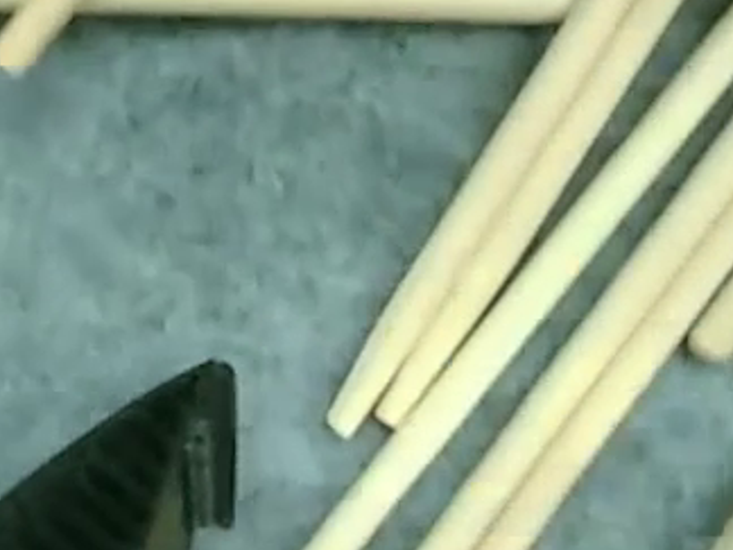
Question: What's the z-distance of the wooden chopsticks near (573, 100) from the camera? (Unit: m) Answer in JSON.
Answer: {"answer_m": 0.145}

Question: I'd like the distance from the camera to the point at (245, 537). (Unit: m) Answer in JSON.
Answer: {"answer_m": 0.153}

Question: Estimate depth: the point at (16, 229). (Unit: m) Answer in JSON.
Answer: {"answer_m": 0.146}

